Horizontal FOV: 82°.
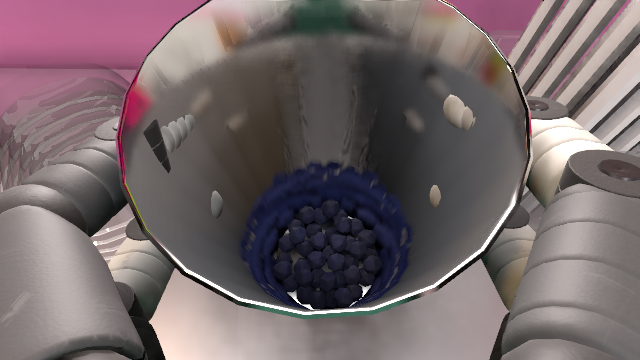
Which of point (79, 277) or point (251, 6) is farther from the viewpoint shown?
point (251, 6)

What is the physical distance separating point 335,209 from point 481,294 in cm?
13.6

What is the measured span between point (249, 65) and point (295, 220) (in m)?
0.13

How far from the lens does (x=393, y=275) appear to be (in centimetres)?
16.9

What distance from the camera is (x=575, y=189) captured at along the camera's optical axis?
0.07m

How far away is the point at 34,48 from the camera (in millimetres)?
348

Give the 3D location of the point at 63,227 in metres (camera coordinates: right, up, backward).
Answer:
(-0.046, -0.009, -0.067)

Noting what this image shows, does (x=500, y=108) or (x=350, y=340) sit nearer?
(x=500, y=108)

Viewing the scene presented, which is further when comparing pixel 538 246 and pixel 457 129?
pixel 457 129

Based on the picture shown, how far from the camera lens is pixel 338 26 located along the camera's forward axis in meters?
0.13

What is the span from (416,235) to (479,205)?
6.2 cm

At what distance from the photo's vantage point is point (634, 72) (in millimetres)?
183

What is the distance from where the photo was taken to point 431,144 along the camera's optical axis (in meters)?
0.14

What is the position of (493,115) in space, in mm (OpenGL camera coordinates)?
(48, 18, -101)

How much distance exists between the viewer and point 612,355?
0.04 metres

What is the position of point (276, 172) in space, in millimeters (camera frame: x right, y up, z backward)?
(-23, 4, -192)

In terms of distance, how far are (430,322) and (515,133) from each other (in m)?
0.20

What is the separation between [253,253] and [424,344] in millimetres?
144

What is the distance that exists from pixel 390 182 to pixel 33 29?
0.36m

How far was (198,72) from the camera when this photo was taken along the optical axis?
0.12 m

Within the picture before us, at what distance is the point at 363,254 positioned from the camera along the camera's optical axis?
220 mm

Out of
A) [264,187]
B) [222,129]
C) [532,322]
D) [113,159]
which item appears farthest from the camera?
[264,187]

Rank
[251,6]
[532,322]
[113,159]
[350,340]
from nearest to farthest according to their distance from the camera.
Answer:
1. [532,322]
2. [113,159]
3. [251,6]
4. [350,340]
